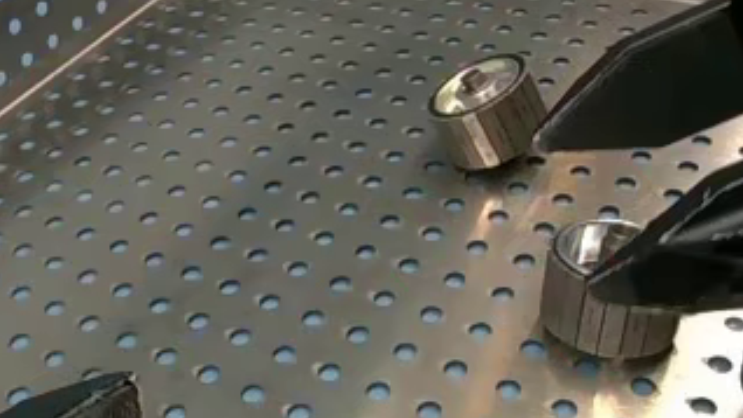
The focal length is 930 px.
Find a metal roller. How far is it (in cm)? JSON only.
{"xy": [484, 106], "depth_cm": 28.2}
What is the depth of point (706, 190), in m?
0.17
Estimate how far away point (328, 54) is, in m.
0.36
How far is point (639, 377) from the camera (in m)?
0.24
